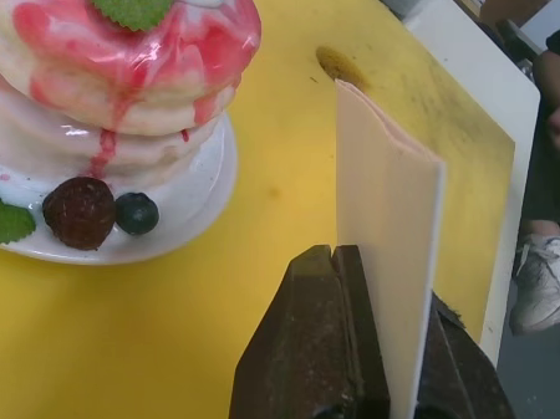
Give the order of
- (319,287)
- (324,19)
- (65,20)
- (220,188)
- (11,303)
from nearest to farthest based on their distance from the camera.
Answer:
(319,287)
(65,20)
(11,303)
(220,188)
(324,19)

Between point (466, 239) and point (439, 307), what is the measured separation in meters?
0.238

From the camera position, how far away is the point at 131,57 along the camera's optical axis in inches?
4.36

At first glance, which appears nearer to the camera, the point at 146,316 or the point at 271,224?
the point at 146,316

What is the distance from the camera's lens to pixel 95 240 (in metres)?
0.131

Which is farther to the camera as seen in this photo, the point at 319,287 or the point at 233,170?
the point at 233,170

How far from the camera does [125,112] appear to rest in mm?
122

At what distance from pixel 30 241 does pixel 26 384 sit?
0.036m

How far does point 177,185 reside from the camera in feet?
0.521

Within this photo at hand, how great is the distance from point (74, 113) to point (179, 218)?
46mm

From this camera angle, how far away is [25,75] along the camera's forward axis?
11.2 centimetres

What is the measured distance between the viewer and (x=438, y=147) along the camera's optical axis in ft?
1.064

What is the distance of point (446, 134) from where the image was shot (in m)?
0.340

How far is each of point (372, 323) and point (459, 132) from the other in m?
0.324

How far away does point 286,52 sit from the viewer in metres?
0.276

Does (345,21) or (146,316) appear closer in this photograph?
(146,316)

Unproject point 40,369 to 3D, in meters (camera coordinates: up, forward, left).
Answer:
(-0.042, 0.129, 0.062)

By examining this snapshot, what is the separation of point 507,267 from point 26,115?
314 mm

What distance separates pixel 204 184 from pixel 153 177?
21 millimetres

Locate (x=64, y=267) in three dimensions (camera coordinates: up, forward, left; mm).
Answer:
(-18, 148, 64)

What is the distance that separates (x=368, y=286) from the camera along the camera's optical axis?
0.232ft

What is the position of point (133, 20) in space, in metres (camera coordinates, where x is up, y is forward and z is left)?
(0.040, 0.106, 0.031)

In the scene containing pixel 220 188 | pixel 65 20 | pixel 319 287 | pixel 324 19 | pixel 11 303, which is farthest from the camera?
pixel 324 19
